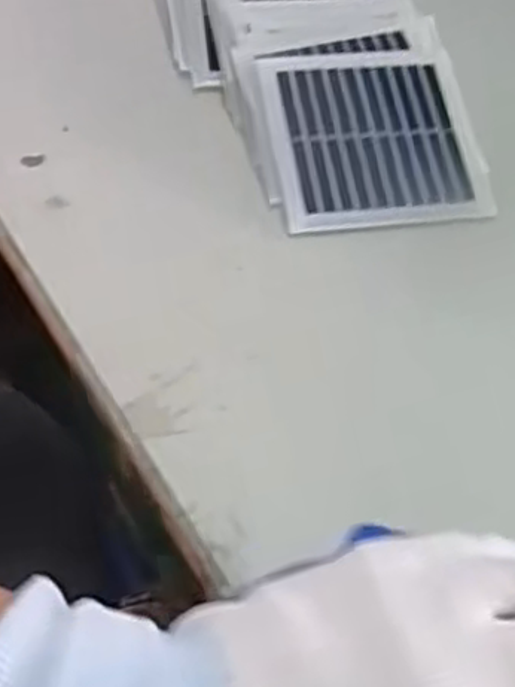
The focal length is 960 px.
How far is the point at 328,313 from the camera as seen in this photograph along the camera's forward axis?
80.4cm

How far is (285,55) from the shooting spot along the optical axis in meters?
0.452

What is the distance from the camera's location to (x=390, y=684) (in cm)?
22.2

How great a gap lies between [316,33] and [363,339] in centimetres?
36.6

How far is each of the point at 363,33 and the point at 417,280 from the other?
32.3 cm

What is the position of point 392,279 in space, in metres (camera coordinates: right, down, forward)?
(0.108, -0.053, 0.772)

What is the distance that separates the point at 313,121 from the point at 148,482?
19.7 centimetres

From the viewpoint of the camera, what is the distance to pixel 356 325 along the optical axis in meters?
0.794

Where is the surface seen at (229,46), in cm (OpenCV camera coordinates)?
(-1.3, -14.2, 45.2)

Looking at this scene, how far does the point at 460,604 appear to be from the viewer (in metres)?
0.243

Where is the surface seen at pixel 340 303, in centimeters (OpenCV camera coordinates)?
(6.8, -3.5, 79.3)

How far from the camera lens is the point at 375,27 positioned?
47.0cm

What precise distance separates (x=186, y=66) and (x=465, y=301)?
35.2 cm

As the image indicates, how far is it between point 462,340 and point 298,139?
14.62 inches

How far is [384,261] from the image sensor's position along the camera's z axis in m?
0.772

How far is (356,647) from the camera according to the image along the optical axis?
22.9 centimetres

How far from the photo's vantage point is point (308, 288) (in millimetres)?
806
